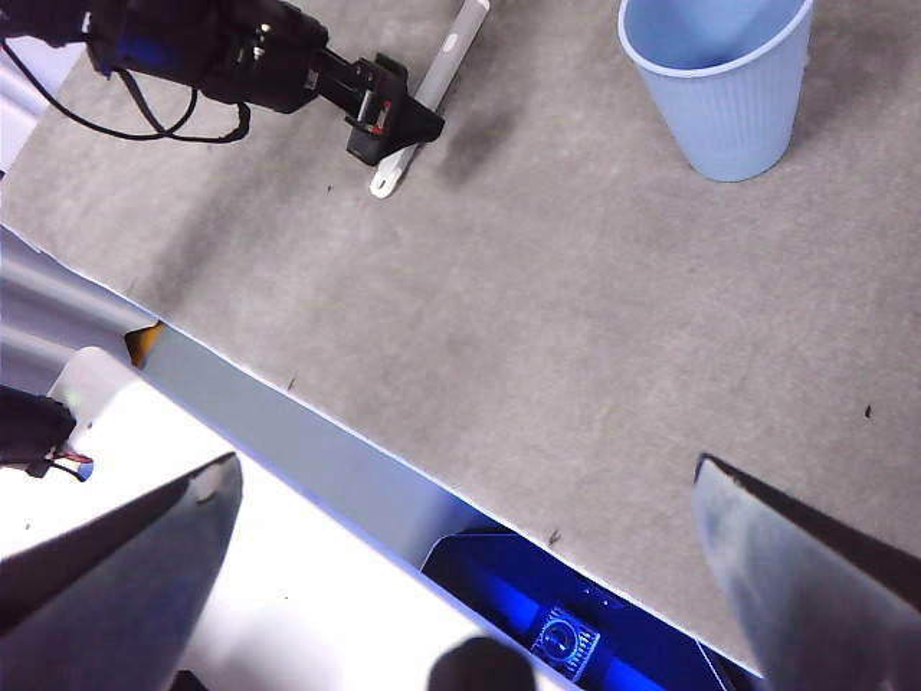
To line up on the blue ribbed cup at column 711, row 104, the camera view shows the gripper should go up.
The lateral shift required before the jaws line up with the blue ribbed cup at column 711, row 104 is 4.3 in to the right.
